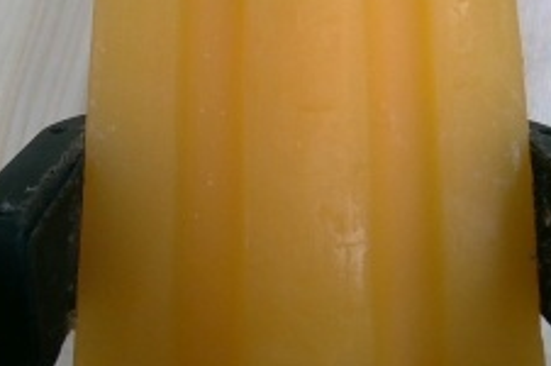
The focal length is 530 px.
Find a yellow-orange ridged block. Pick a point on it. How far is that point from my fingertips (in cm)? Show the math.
Where the fingertips would meet: pixel (296, 142), depth ~ 11.2 cm
Yellow-orange ridged block: pixel (308, 264), depth ~ 7.6 cm
Forward = object depth - fingertip depth = 7.6 - 11.2 = -3.6 cm
Right of the fingertips ~ -0.2 cm
Down from the fingertips ~ 1.5 cm
Distance = sqrt(forward**2 + right**2 + down**2) = sqrt((-3.6)**2 + (-0.2)**2 + 1.5**2) = 3.9 cm
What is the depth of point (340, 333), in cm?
7.4
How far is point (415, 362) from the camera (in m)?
0.076
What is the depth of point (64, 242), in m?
0.077
